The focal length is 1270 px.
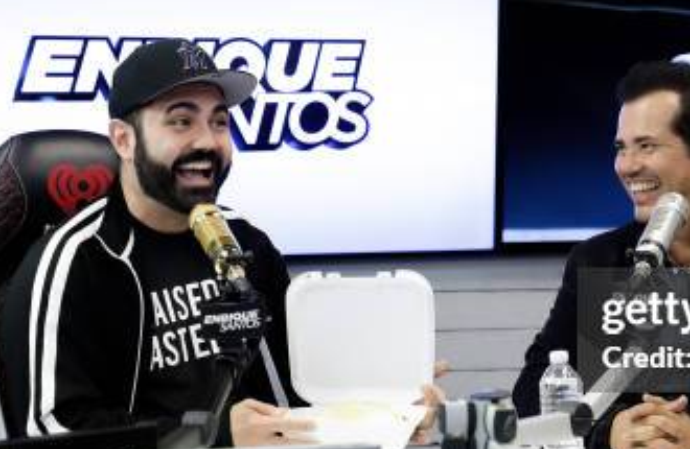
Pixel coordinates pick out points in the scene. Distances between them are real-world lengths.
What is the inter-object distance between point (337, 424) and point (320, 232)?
1.93m

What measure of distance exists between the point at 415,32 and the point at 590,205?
2.79 feet

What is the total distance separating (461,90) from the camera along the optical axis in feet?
14.0

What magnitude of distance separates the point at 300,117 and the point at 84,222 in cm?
147

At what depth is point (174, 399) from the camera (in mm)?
2838

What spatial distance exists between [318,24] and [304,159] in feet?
1.48

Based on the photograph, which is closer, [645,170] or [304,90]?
[645,170]

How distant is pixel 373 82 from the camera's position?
13.9ft

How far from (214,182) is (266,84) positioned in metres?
1.26

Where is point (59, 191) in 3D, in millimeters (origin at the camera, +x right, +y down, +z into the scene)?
(-646, -77, 2964)

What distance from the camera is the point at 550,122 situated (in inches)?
168

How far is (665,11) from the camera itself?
4225mm

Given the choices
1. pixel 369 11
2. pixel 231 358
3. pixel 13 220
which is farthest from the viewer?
pixel 369 11

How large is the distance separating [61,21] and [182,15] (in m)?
0.38

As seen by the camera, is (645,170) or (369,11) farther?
(369,11)

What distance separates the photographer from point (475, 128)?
4268mm

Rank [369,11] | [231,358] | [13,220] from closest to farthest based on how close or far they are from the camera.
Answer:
[231,358]
[13,220]
[369,11]

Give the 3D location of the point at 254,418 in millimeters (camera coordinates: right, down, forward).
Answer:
(-168, 362, 2405)

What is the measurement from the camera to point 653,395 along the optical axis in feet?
8.92

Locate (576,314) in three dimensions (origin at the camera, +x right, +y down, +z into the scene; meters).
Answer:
(0.56, 0.22, 3.04)

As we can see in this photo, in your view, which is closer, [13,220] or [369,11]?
[13,220]

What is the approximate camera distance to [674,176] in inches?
119

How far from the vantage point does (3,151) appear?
2.97 m
